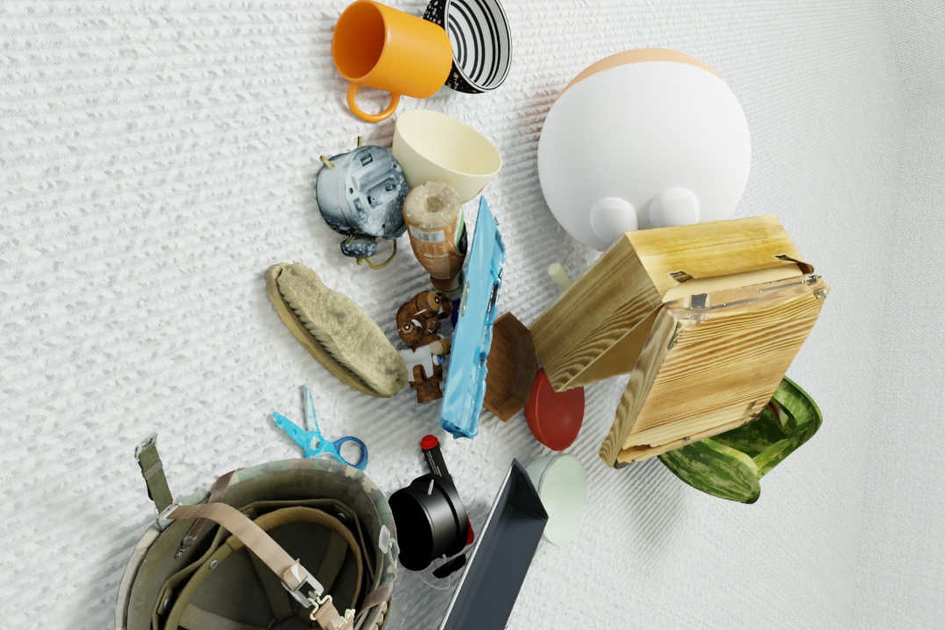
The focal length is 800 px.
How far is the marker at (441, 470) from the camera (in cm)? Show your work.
Opposite edges: (425, 435), (469, 545)
Real span parallel to the image plane ≈ 13.5 cm
Apparent span = sqrt((469 - 425)^2 + (545 - 435)^2) = 118 px
Depth = focal length * real span / apparent span = 800 * 13.5 / 118 = 91.5 cm
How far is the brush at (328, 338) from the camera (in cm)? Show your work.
Opposite edges: (270, 266), (397, 392)
Real span parallel to the image plane ≈ 17.2 cm
Apparent span = sqrt((397 - 270)^2 + (392 - 266)^2) = 179 px
Depth = focal length * real span / apparent span = 800 * 17.2 / 179 = 76.9 cm
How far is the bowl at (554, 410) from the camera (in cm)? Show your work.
Opposite edges: (578, 387), (555, 451)
Real span parallel to the image plane ≈ 9.1 cm
Apparent span = sqrt((578 - 555)^2 + (451 - 387)^2) = 68 px
Depth = focal length * real span / apparent span = 800 * 9.1 / 68 = 107.1 cm
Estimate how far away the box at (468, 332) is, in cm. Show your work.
Opposite edges: (490, 209), (454, 437)
Real span parallel to the image plane ≈ 24.5 cm
Apparent span = sqrt((490 - 454)^2 + (437 - 209)^2) = 231 px
Depth = focal length * real span / apparent span = 800 * 24.5 / 231 = 84.8 cm
